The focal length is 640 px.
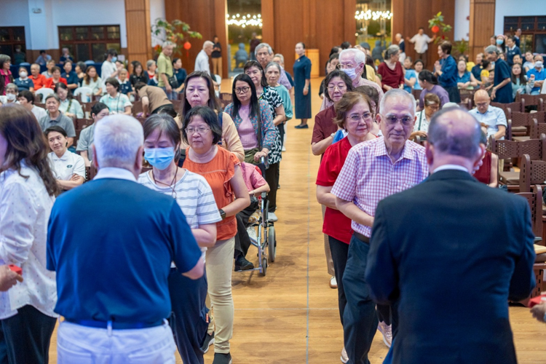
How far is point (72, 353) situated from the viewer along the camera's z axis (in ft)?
7.30

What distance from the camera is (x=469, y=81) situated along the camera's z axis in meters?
14.6

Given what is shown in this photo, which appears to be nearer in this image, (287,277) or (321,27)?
(287,277)

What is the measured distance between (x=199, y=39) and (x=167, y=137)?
75.7ft

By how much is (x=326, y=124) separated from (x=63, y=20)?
65.0 feet

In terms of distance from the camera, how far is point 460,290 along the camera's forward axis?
207 cm

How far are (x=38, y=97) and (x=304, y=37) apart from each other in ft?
51.4

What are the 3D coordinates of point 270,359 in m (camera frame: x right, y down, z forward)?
(-0.02, 1.19, 4.29)

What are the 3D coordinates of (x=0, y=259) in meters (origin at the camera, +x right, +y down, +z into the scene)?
(-1.20, 0.34, 2.82)

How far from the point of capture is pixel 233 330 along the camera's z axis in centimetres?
477

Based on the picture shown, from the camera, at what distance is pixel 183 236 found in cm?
230

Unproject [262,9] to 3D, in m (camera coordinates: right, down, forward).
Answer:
(-0.43, -6.97, 25.83)

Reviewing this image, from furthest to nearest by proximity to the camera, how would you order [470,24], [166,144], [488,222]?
[470,24]
[166,144]
[488,222]

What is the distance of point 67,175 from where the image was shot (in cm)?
607

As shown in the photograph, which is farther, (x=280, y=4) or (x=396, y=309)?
(x=280, y=4)

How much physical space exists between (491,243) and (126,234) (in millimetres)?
1205

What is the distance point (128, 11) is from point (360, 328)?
19756 millimetres

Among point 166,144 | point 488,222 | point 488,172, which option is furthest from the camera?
point 488,172

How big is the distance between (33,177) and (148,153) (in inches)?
23.8

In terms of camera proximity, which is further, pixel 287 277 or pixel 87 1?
pixel 87 1

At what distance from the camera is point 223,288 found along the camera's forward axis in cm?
388

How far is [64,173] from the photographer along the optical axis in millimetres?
6062

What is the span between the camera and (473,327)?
6.84ft
